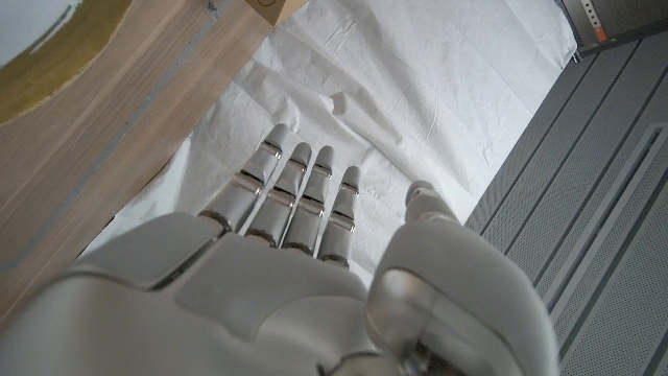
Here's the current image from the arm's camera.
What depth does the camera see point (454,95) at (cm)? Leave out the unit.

77.2

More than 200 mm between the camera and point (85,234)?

yes

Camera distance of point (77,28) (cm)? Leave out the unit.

17.9

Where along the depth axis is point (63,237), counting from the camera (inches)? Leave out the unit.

14.9

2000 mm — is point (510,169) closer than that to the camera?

yes

